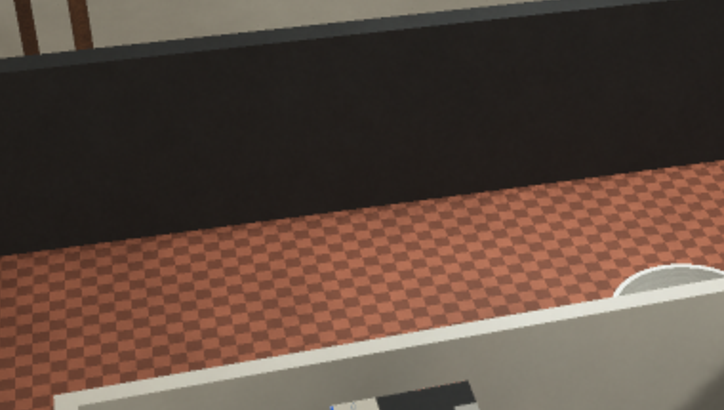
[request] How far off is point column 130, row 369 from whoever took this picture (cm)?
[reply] 95.0
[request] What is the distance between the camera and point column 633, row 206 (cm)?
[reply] 107.5
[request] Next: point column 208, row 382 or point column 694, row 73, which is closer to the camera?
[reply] point column 208, row 382
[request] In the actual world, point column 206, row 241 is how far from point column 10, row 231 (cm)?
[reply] 13.3
